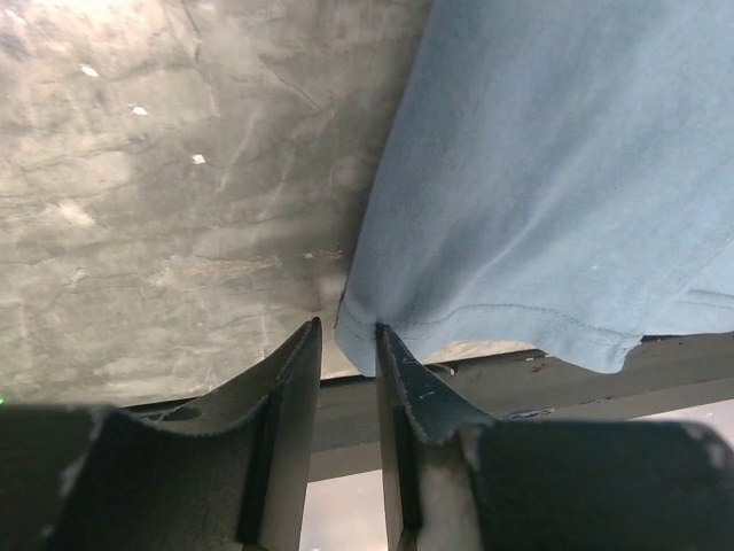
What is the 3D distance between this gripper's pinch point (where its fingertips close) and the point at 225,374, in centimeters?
6.3

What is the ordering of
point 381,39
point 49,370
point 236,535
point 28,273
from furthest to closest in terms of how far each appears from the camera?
point 49,370
point 28,273
point 381,39
point 236,535

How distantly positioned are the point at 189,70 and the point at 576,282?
0.143 meters

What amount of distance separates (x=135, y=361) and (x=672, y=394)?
1.096 ft

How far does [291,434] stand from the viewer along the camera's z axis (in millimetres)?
100

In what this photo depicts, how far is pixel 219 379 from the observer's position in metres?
0.183

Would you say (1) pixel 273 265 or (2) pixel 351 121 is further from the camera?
(1) pixel 273 265

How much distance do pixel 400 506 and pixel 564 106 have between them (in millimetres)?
99

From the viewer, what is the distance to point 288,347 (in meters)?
0.118

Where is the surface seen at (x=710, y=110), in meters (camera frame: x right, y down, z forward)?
(0.091, -0.044, 0.117)

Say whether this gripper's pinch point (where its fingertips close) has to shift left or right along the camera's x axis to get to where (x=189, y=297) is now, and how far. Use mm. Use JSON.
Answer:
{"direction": "left", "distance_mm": 49}

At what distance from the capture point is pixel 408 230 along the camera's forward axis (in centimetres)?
12.8

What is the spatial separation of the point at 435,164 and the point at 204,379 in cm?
12.7

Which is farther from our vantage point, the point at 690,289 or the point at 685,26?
the point at 690,289

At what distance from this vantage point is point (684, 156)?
128 mm

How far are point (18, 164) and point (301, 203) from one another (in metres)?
0.063

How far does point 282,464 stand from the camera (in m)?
0.091

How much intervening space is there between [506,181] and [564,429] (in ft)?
0.330

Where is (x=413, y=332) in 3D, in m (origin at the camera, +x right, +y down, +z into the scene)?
(0.017, 0.019, 0.161)

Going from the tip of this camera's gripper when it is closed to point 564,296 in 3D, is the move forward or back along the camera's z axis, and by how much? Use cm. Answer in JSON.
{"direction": "forward", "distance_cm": 2.2}

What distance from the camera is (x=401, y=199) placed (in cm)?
12.1

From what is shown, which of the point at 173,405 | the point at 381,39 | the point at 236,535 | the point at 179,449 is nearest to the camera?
the point at 179,449

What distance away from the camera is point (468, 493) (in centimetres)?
3.5

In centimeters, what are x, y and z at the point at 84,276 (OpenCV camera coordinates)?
(-7.9, -0.1, 12.5)

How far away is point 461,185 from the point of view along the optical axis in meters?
0.120

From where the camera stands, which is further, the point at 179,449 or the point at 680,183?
the point at 680,183

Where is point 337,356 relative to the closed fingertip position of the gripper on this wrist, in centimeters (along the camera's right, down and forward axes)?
(-0.6, 1.5, 3.7)
